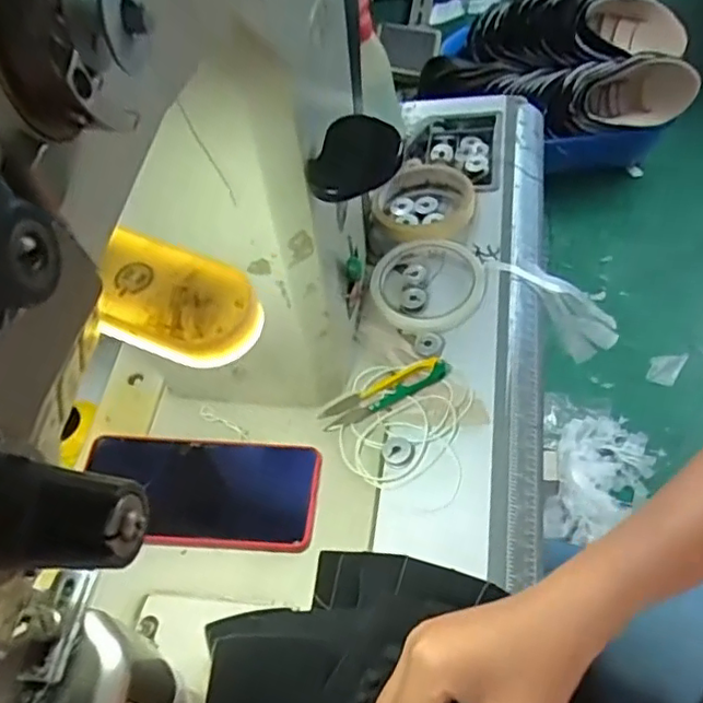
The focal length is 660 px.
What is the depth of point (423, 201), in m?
0.59
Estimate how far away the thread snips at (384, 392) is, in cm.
50.5
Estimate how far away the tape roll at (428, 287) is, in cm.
55.6
